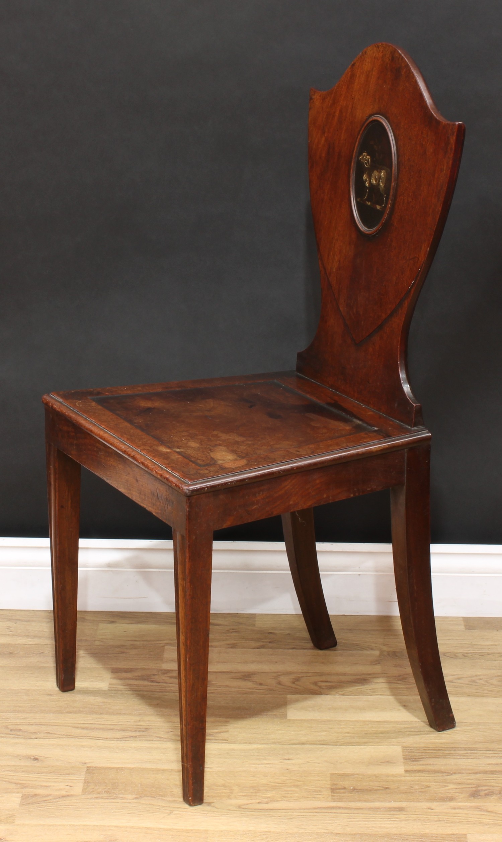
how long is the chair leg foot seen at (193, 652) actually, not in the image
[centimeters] 34
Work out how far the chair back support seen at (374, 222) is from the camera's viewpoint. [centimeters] 168
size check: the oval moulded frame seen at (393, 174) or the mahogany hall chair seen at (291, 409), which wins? mahogany hall chair
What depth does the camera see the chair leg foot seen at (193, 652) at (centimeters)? 153
